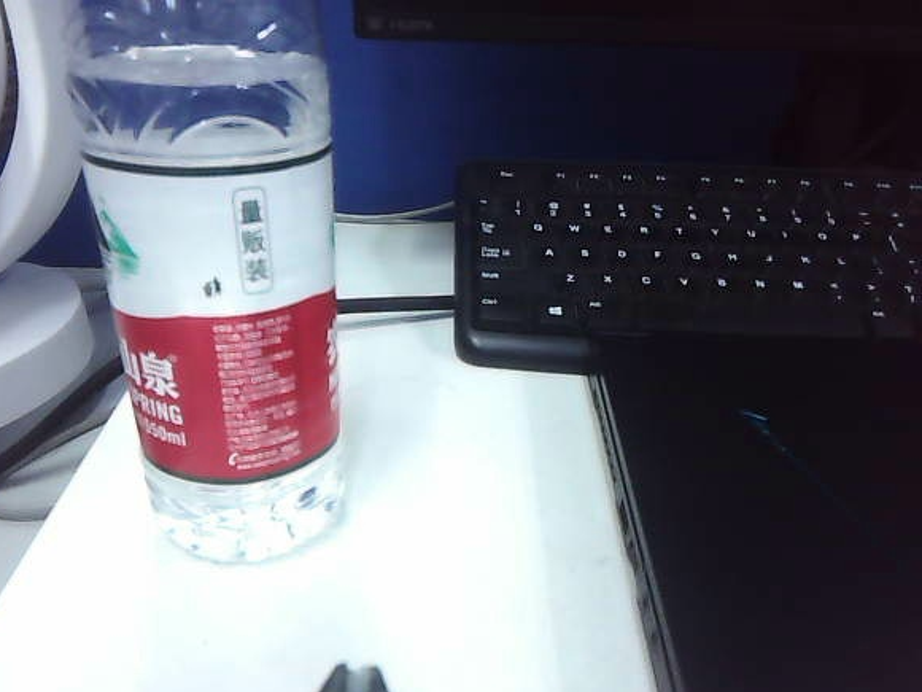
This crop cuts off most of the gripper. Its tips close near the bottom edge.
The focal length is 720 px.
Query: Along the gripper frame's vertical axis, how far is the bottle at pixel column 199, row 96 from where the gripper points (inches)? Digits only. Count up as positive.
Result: +2.2
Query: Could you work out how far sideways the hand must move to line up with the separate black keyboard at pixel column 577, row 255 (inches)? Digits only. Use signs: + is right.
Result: +3.3
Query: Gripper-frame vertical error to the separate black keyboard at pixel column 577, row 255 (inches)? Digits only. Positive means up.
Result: -1.7
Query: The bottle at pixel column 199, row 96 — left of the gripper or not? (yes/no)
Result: Yes.
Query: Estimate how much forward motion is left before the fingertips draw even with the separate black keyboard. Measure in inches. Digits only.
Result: 11.6
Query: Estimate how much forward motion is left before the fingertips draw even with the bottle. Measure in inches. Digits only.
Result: 4.2
